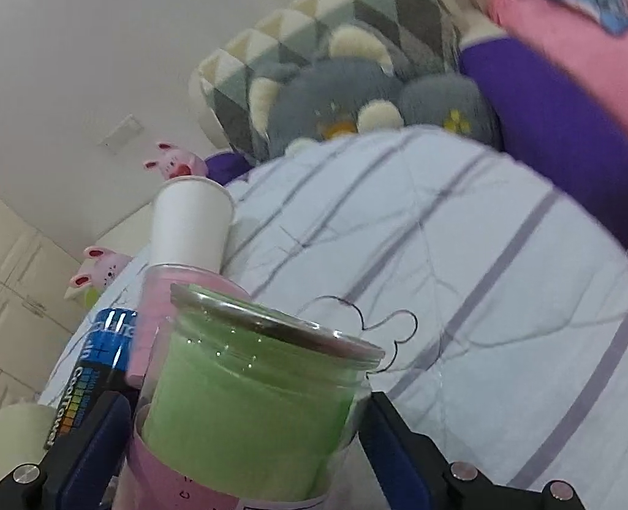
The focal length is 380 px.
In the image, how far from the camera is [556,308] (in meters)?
0.132

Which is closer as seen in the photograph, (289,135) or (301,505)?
(301,505)

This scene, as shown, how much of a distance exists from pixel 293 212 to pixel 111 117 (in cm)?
122.1

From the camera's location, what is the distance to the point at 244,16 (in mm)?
908

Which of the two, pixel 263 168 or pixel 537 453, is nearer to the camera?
pixel 537 453

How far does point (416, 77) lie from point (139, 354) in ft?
2.466

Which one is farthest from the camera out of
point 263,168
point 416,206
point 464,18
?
point 464,18

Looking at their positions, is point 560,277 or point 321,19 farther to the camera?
point 321,19

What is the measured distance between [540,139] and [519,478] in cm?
45.1

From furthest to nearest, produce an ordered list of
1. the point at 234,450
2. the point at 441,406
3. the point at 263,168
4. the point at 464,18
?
the point at 464,18, the point at 263,168, the point at 441,406, the point at 234,450

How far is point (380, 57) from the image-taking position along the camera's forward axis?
70.3 centimetres

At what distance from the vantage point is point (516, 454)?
0.344 ft

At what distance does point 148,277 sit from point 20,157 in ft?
5.494

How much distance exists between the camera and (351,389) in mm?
91

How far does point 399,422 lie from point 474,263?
0.335 feet

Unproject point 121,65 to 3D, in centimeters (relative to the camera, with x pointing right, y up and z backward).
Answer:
(-58.8, 64.7, -101.4)

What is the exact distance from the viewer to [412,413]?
138 mm

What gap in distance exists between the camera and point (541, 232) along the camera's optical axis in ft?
0.524

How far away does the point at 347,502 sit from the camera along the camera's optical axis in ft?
0.407

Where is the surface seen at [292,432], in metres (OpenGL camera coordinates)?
(-0.004, -0.040, -0.080)

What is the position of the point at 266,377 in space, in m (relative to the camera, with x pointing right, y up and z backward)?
(-0.010, -0.027, -0.079)

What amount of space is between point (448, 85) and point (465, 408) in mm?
643

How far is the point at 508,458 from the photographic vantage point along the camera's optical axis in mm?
106
